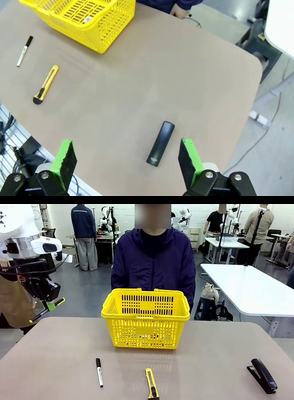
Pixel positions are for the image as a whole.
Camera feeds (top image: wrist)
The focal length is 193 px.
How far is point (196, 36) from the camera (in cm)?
58.9
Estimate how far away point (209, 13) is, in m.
1.757
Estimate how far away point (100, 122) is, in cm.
53.1
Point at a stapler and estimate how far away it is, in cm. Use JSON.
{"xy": [161, 143], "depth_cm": 44.1}
